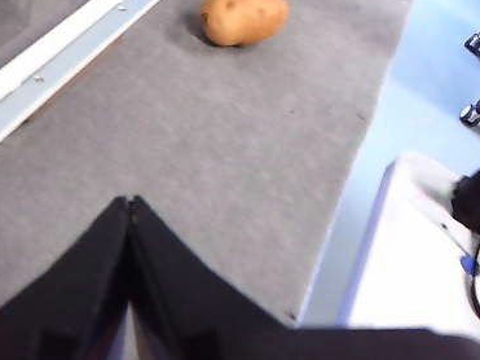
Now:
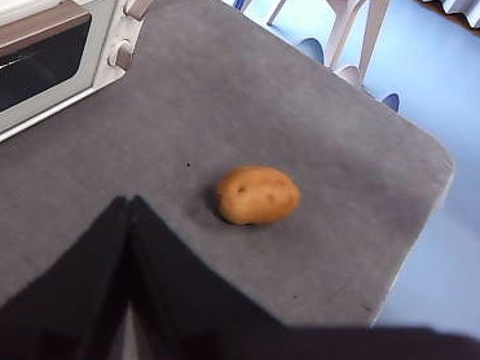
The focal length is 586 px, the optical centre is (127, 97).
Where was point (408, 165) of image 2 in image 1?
out of view
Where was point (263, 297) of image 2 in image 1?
[260, 113]
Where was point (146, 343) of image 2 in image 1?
on the gripper
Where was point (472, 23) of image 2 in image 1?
out of view
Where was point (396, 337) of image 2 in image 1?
on the gripper
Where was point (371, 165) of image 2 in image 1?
out of view
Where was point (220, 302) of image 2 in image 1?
on the gripper
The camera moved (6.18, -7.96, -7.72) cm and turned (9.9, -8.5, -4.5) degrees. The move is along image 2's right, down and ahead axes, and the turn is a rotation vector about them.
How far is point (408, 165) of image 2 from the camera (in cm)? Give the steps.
Match in image 1: out of view, so can't triangulate
Depth by eye: about 80.3 cm
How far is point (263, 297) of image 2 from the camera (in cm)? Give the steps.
Match in image 1: (260, 113)
Lens distortion: small
Corrected for the turn = (260, 113) rotated by (-9.9, 8.5, 4.5) degrees = (354, 234)
Parallax in x = 354 - 263 = 91 px
Pixels from centre = 354 - 127 = 227 px
Depth = (focal length * move right - pixels from centre * move ahead) / parallax = (586 * 6.18 - 227 * (-7.72)) / 91 = (3621.48 - (-1752.44)) / 91 = 5373.92 / 91 = 59.1 cm
